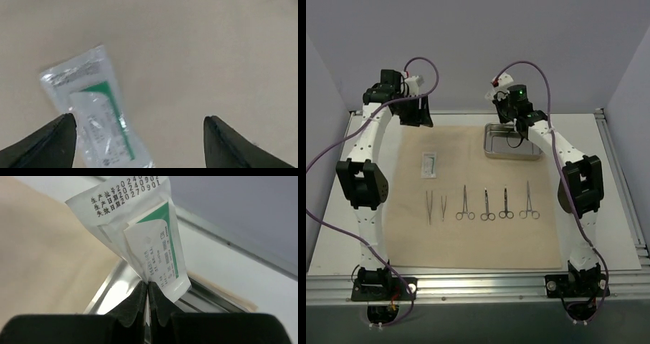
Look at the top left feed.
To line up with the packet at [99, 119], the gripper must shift left.
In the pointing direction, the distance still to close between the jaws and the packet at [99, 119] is 9.5 centimeters.
